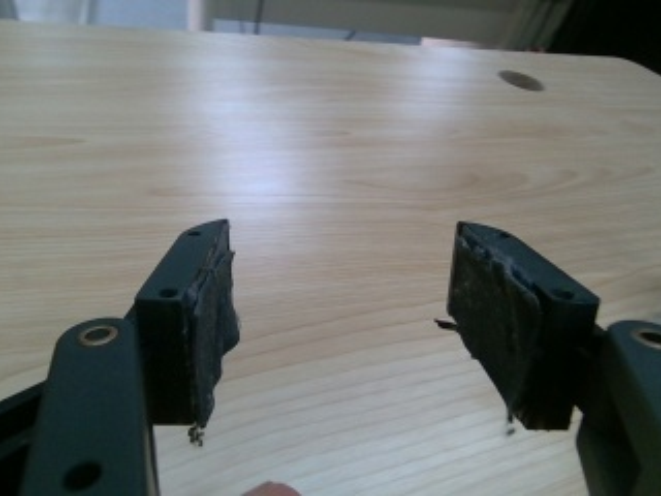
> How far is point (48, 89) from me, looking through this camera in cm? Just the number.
28.5
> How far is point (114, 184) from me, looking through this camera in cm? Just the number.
23.1
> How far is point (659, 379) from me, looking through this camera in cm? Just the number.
6.0
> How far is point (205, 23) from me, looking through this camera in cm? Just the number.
140.6
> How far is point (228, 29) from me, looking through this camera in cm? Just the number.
144.3
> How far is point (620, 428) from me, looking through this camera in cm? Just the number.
6.6
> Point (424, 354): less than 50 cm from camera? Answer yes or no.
Yes
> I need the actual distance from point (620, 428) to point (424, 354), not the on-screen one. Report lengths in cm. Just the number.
13.2
